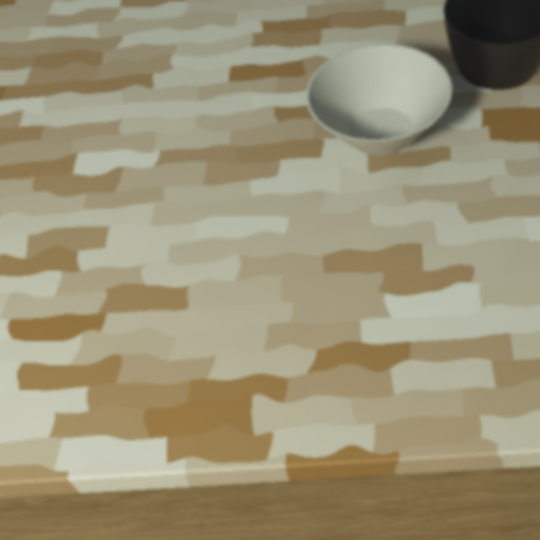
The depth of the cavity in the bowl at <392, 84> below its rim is 5.7 cm.
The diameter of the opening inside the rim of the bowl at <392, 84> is 14.9 cm.
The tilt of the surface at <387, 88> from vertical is 35 deg.
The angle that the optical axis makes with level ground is 51 deg.
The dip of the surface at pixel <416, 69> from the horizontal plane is 57 deg.
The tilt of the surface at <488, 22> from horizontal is 74 deg.
